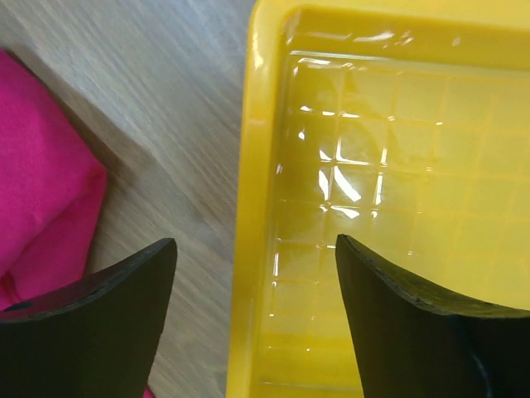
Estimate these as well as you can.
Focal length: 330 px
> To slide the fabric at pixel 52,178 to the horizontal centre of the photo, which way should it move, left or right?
right
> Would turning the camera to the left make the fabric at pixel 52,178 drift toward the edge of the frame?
no
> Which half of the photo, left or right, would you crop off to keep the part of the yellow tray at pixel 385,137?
left
